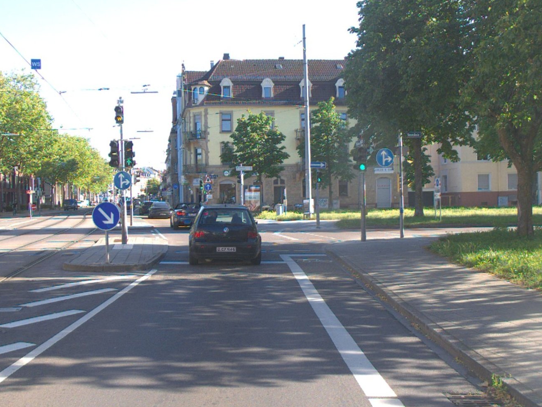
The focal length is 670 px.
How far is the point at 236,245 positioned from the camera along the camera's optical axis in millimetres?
14714

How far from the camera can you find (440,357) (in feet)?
22.2

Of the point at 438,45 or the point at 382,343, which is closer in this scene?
the point at 382,343

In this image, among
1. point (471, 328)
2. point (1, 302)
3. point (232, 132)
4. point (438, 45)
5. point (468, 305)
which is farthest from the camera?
point (232, 132)

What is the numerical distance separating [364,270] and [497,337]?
21.2 feet

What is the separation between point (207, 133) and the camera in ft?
242

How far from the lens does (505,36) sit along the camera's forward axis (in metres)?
10.3

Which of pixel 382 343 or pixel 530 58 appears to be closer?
pixel 382 343

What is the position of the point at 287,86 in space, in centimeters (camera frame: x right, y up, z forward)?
(181, 1257, 7578)

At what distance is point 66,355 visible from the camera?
6521 millimetres

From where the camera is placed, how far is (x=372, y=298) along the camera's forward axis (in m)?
10.6

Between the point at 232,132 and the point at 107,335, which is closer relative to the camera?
the point at 107,335

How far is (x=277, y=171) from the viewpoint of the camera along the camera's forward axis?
62479mm

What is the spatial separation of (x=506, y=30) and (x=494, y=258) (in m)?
4.96

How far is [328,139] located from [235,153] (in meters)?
15.4

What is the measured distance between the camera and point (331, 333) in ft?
25.3

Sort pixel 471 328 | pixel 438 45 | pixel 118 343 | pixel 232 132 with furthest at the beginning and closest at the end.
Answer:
pixel 232 132
pixel 438 45
pixel 471 328
pixel 118 343

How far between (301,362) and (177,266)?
30.2 feet

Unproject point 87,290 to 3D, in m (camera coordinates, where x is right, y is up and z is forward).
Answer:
(-3.09, -1.39, 11.18)

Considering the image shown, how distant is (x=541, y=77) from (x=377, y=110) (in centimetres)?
808

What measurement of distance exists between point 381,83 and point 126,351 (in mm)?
15494

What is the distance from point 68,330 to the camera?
7819 millimetres

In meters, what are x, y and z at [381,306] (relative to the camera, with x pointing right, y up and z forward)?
(1.62, -1.43, 9.82)
